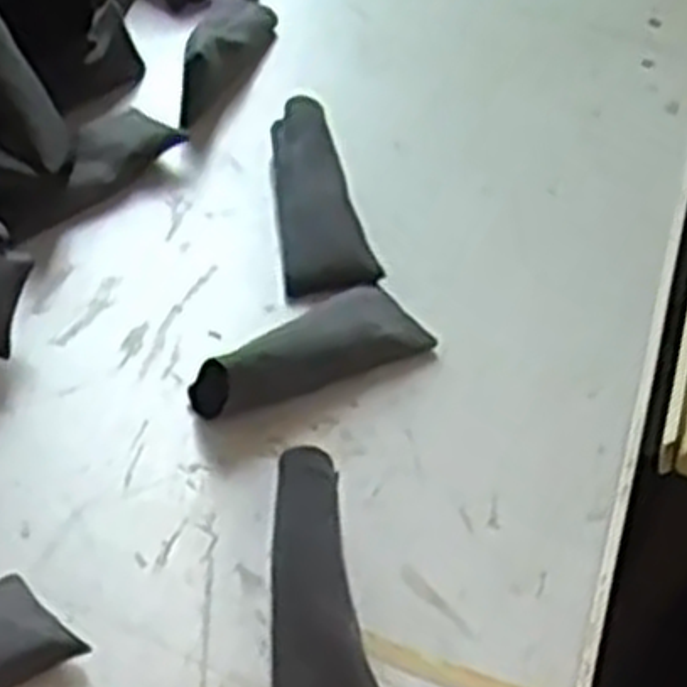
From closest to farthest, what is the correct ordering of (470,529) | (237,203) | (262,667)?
1. (262,667)
2. (470,529)
3. (237,203)

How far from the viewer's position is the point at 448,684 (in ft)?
1.475

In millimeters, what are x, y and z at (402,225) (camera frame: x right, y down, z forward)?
(27, -55, 595)

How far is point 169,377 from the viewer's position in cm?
53.0

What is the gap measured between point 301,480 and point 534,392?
133 mm

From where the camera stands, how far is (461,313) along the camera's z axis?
56.5 centimetres

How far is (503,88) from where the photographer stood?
678mm

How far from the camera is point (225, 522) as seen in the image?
1.595 ft

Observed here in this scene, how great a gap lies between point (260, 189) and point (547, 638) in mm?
261

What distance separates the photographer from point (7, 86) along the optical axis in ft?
1.796

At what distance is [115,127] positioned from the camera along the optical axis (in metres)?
0.613

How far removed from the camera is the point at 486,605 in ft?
1.556

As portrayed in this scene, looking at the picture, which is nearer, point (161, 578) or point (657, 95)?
point (161, 578)

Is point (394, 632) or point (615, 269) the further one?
point (615, 269)

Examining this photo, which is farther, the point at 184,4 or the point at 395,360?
the point at 184,4

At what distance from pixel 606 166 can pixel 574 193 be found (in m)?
0.032

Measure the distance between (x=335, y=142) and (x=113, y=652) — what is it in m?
0.290

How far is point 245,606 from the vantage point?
0.461m

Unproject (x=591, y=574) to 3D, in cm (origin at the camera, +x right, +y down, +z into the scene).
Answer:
(9.4, 8.8, 49.1)

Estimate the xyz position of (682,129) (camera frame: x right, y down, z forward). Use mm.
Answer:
(182, -115, 696)

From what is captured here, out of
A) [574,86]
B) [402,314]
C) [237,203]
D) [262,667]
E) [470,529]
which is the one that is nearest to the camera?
[262,667]

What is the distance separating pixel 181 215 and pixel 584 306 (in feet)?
0.628

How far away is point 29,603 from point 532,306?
261 mm
